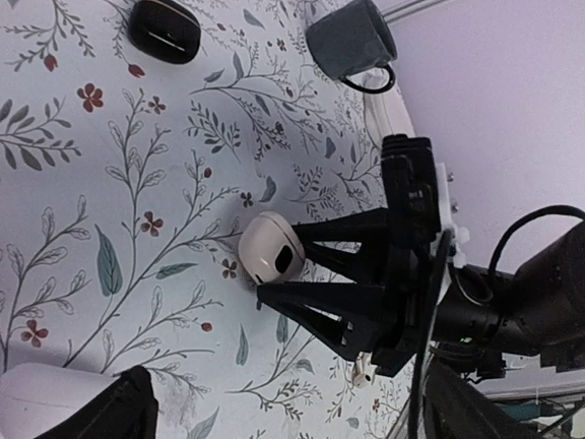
[request] How much extra distance from the camera does point (535, 177) have compared with point (192, 343)?
[reply] 17.8 inches
[request] From this vantage point, how far off is point (220, 381)?
[reply] 7.7 inches
[request] For this image, is point (458, 393) less than 1.8 inches away from the camera? Write 1 for yes and 0 for no.
[reply] 0
[request] Could you estimate how far point (433, 212) is from the camera?
[reply] 5.9 inches
[request] How far from the camera would you say point (130, 325) is?
[reply] 6.2 inches
[request] Distance from point (433, 212) to point (458, 393)?
[reply] 3.6 inches
[request] Point (545, 164) is less than 10 inches from camera, true? Write 1 for yes and 0 for no.
[reply] 0
